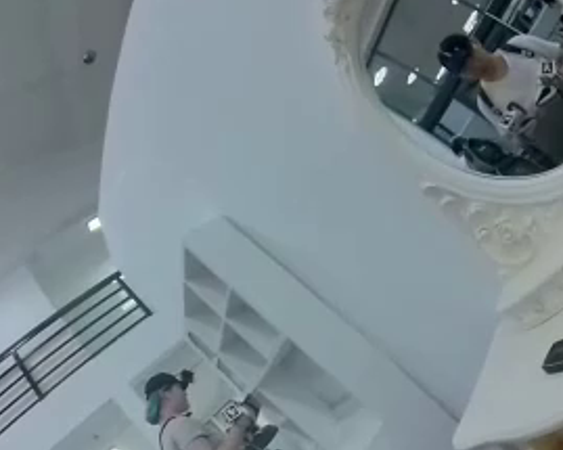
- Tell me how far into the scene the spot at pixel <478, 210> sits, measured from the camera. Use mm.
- 719 mm
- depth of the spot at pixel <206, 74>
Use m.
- 1.201 m
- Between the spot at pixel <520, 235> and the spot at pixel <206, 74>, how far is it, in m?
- 1.157 m
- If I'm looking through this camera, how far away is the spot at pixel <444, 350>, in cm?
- 99.1 cm
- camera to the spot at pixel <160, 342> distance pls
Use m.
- 3.010 m
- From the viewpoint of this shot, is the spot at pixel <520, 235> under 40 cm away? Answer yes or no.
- No
